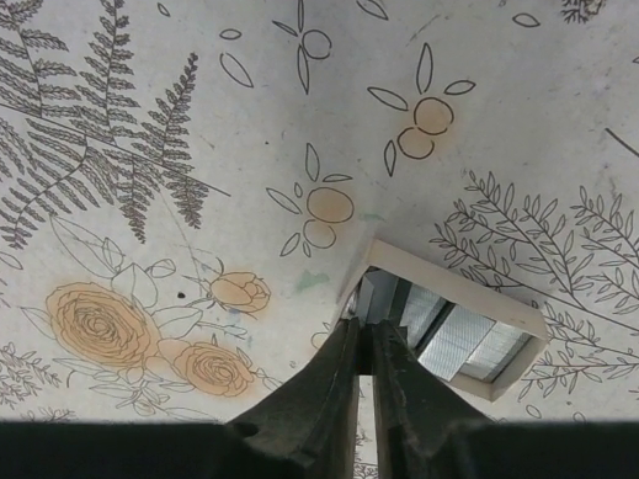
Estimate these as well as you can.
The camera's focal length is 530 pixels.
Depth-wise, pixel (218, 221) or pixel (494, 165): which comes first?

pixel (494, 165)

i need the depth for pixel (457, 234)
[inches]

around 5.6 in

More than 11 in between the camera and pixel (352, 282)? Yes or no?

no

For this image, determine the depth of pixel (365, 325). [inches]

around 6.1 in

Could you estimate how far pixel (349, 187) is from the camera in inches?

around 5.6 in

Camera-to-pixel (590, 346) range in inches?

around 6.0 in

